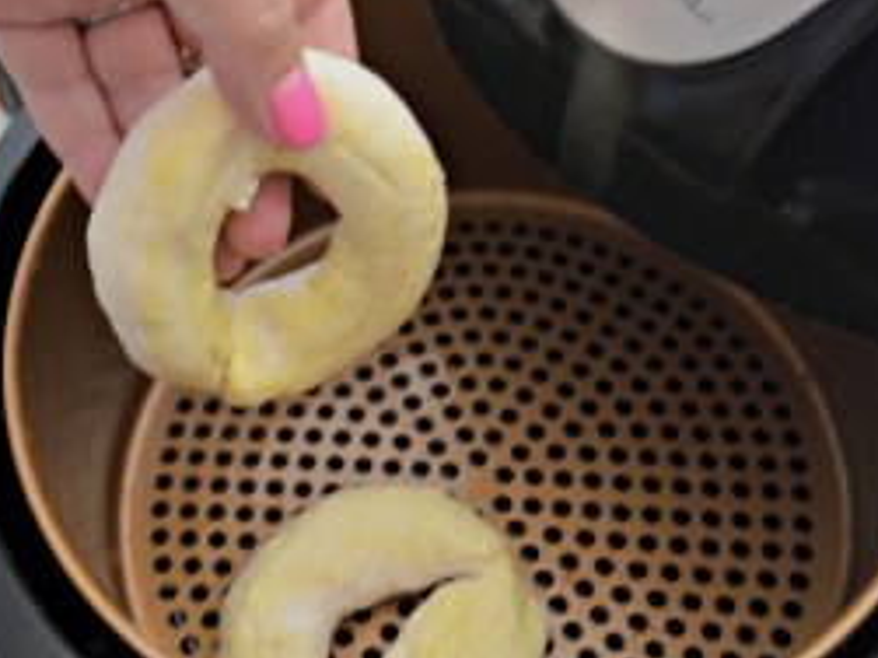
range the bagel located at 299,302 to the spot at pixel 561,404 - 9.1 cm.
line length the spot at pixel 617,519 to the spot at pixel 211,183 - 15.5 cm.
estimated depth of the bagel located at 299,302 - 65.1 cm.
